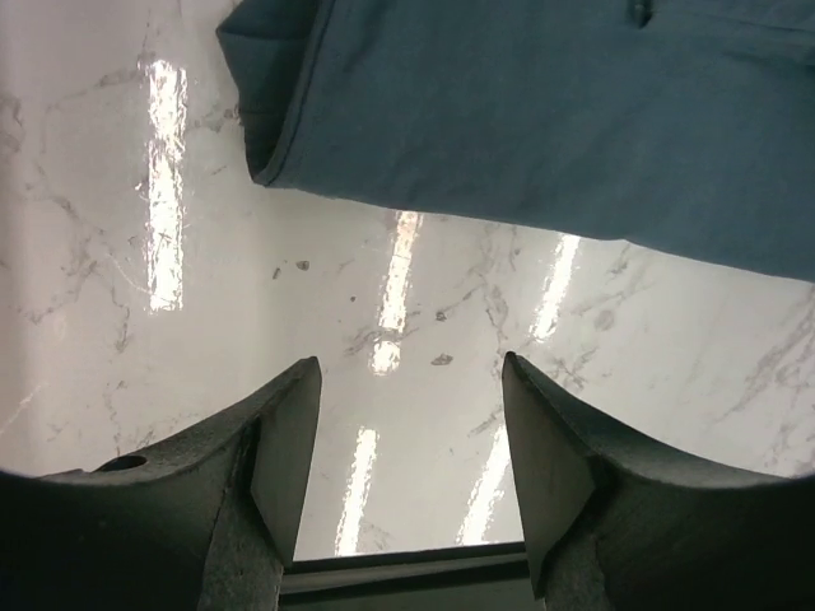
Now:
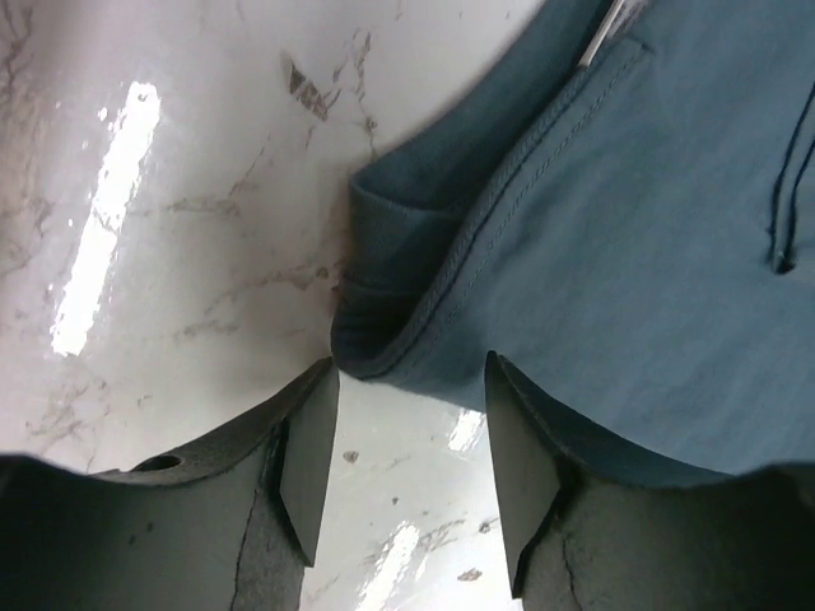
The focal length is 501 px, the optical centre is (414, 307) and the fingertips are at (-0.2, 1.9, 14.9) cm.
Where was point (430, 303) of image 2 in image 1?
[295, 112]
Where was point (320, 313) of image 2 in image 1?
[235, 148]
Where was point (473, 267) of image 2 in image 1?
[323, 74]
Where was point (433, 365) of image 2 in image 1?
[317, 163]
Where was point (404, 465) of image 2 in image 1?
[350, 267]
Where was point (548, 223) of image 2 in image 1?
[385, 26]
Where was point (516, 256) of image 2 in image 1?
[363, 58]
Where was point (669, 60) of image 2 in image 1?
out of view
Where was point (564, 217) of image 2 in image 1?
[405, 20]
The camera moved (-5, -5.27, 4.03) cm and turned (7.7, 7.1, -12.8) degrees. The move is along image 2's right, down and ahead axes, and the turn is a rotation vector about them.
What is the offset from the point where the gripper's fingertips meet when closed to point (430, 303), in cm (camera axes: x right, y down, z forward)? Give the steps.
In image 1: (295, 112)
Lens distortion: small
Corrected for the turn = (295, 112) rotated by (-7.7, -7.1, 12.8) degrees = (274, 153)
Disparity in x = 274 - 430 = -156 px
Pixels from centre = 274 - 414 = -140 px
Depth = (focal length × move right - pixels from centre × move ahead) / disparity = (501 × (-5) - (-140) × 4.03) / (-156) = (-2505 - (-564.2)) / (-156) = -1940.8 / (-156) = 12.4 cm
Right of the camera = (x - centre x) × depth / focal length = (430 - 414) × 12.4 / 501 = 0.4 cm
Down from the camera = (y - centre y) × depth / focal length = (303 - 307) × 12.4 / 501 = -0.1 cm
From the fingertips = (right, down, depth) - fingertips = (0.4, -0.1, 12.4) - (-0.2, 1.9, 14.9) = (0.6, -2.0, -2.5) cm
Between the fingers? no
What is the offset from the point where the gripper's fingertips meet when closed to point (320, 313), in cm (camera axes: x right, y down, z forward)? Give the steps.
In image 1: (235, 148)
Lens distortion: small
Corrected for the turn = (235, 148) rotated by (-7.7, -7.1, 12.8) degrees = (204, 171)
Disparity in y = 171 - 313 = -142 px
Pixels from centre = 171 - 307 = -136 px
Depth = (focal length × move down - pixels from centre × move ahead) / disparity = (501 × (-5.27) - (-136) × 4.03) / (-142) = (-2640.27 - (-548.08)) / (-142) = -2092.19 / (-142) = 14.7 cm
Right of the camera = (x - centre x) × depth / focal length = (320 - 414) × 14.7 / 501 = -2.8 cm
Down from the camera = (y - centre y) × depth / focal length = (313 - 307) × 14.7 / 501 = 0.2 cm
From the fingertips = (right, down, depth) - fingertips = (-2.8, 0.2, 14.7) - (-0.2, 1.9, 14.9) = (-2.6, -1.7, -0.2) cm
Between the fingers? maybe
